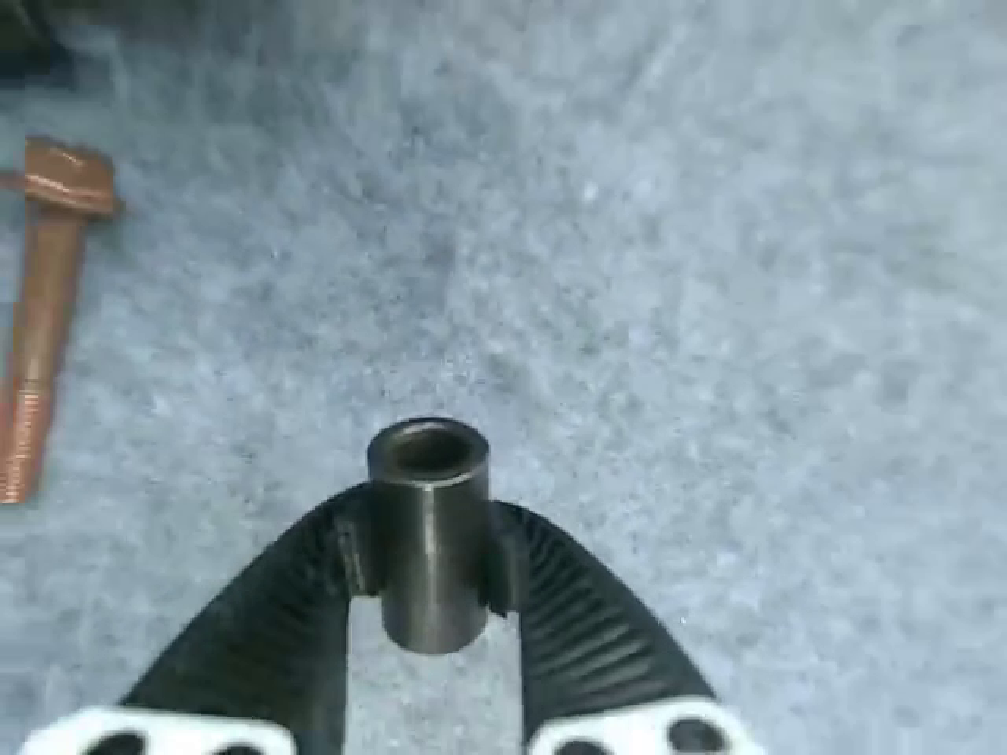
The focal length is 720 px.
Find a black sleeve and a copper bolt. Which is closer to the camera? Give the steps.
Black sleeve: pixel (430, 537), depth ≈ 10.6 cm
Copper bolt: pixel (44, 301), depth ≈ 13.2 cm
Comparison: 10.6 < 13.2
Closer to the camera: black sleeve
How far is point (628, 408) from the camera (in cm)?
15.8
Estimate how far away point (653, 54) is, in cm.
14.2
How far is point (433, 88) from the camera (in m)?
0.139
